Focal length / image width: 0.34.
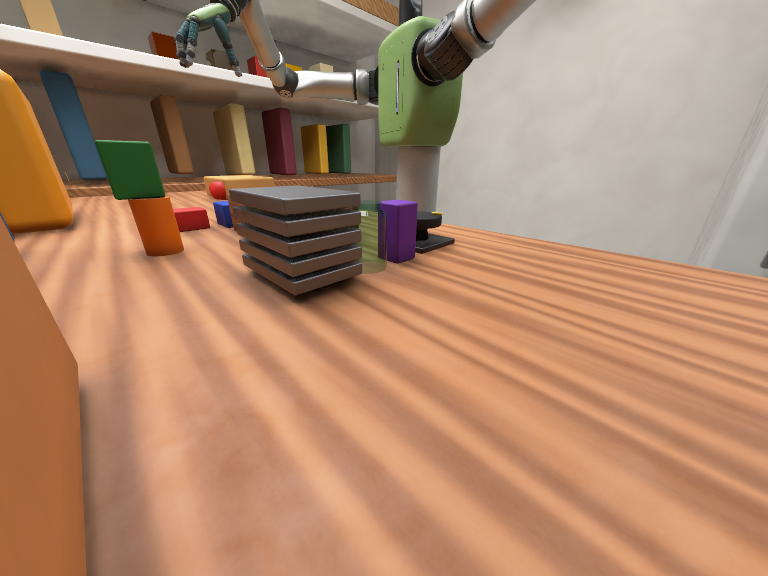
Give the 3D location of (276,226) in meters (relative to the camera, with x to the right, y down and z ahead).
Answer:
(-0.123, -0.071, 0.328)

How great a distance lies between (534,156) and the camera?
2.469m

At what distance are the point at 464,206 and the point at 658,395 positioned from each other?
306.7cm

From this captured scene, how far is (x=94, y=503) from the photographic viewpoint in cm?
14.6

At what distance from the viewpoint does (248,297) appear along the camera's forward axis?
0.369m

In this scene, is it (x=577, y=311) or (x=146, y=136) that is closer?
(x=577, y=311)

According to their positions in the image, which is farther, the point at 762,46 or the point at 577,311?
the point at 762,46

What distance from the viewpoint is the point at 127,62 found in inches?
55.40

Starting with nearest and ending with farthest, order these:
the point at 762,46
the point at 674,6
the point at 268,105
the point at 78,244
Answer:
the point at 78,244 < the point at 762,46 < the point at 674,6 < the point at 268,105

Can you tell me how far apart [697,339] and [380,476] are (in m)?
0.344

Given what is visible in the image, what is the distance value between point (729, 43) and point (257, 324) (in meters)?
2.869

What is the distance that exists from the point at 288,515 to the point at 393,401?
0.092 metres

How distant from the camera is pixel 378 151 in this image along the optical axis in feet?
12.092

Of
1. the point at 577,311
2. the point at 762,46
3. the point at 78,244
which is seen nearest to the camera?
the point at 577,311

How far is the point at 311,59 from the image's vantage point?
2826 millimetres

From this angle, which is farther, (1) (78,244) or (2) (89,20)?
(2) (89,20)

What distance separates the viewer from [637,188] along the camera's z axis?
6.788ft

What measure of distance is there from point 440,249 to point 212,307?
1.344 ft

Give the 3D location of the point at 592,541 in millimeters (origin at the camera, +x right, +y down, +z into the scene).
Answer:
(97, 118, 133)

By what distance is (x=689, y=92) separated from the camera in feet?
5.842

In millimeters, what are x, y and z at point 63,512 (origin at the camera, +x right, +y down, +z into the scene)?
(-120, 84, 107)

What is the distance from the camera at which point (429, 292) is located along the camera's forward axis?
1.267ft

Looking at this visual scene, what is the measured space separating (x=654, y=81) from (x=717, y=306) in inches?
96.57
